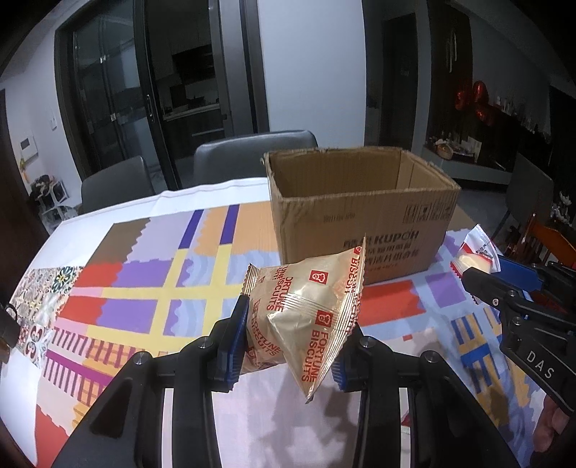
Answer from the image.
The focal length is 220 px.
Which is closer to the camera if you compare pixel (258, 395) and pixel (174, 187)? Answer in a sentence.
Between pixel (258, 395) and pixel (174, 187), the one that comes first in depth is pixel (258, 395).

Please tell me the depth of pixel (219, 241) as seen from the camera. Report lengths in centimetres. Answer in a sentence.
The estimated depth of pixel (219, 241) from the camera is 40.5 centimeters.

So which is further, pixel (345, 246) or pixel (196, 66)? Answer in a sentence.
Out of pixel (345, 246) and pixel (196, 66), the one further from the camera is pixel (196, 66).

